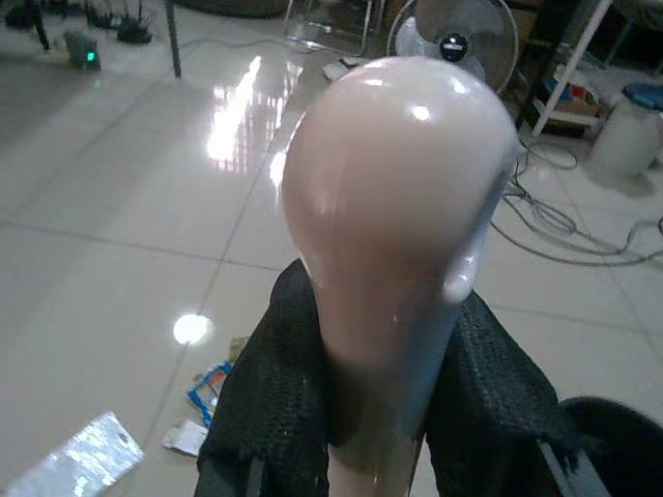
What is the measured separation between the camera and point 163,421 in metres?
0.71

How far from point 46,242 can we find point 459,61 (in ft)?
4.16

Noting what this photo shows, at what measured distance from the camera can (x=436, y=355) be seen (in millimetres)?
62

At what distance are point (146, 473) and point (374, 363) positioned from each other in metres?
0.73

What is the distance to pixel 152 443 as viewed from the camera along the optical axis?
0.68 metres

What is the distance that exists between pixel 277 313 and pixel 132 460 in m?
0.73

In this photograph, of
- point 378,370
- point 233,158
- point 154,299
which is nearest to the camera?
point 378,370

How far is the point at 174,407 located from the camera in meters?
0.73

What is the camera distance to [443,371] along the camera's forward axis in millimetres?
66

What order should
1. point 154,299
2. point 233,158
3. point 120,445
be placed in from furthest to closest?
point 233,158 > point 154,299 > point 120,445

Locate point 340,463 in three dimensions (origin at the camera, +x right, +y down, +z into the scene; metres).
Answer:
(0.001, 0.042, 0.082)

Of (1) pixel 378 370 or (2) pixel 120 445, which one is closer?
(1) pixel 378 370

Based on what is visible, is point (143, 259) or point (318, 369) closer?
point (318, 369)

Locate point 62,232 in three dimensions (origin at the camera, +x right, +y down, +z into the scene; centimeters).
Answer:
(-61.8, -4.0, 95.9)

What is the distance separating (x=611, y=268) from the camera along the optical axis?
3.768ft

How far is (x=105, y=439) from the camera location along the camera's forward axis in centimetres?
66.8

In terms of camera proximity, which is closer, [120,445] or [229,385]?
[229,385]

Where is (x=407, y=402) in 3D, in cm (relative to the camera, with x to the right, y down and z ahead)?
(1.1, 2.4, 6.6)

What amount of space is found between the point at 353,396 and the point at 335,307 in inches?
0.67

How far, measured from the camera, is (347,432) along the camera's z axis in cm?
7.4

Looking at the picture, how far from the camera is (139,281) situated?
899 millimetres

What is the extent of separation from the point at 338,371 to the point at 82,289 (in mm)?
954

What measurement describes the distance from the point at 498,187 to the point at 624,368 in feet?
3.54
